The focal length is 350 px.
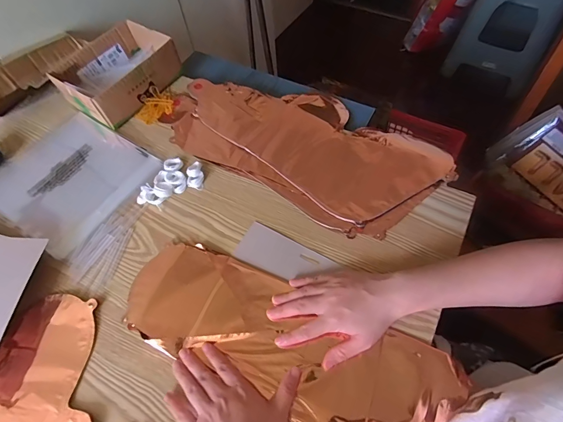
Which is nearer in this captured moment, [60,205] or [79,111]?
[60,205]

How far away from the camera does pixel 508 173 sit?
0.808 m

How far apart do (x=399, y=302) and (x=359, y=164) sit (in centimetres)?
22.1

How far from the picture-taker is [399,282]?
0.400 meters

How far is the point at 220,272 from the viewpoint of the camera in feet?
1.494

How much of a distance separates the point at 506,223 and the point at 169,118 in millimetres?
835

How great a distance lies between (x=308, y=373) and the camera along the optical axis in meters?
0.395

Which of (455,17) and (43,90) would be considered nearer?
(43,90)

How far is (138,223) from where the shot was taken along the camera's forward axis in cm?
50.7

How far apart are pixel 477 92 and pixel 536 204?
1217mm

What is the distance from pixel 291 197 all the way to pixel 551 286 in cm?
32.7

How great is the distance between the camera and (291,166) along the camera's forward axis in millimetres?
532

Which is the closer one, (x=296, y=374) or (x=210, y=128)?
(x=296, y=374)

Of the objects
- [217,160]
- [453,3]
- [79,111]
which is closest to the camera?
[217,160]

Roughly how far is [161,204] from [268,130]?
0.684 ft

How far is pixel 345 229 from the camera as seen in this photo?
0.479 meters

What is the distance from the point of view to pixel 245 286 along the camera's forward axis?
446mm

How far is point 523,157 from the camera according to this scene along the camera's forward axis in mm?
775

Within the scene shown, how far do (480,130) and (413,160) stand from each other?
65.11 inches

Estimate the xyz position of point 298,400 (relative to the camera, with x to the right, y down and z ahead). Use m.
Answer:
(0.019, 0.208, 0.380)

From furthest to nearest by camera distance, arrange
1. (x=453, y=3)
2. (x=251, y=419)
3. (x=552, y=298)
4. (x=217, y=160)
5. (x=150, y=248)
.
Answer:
(x=453, y=3), (x=217, y=160), (x=150, y=248), (x=552, y=298), (x=251, y=419)

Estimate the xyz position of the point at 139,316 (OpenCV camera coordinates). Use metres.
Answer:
(-0.176, 0.131, 0.428)

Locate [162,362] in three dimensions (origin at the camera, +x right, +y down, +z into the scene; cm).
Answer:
(-14.1, 18.0, 40.9)
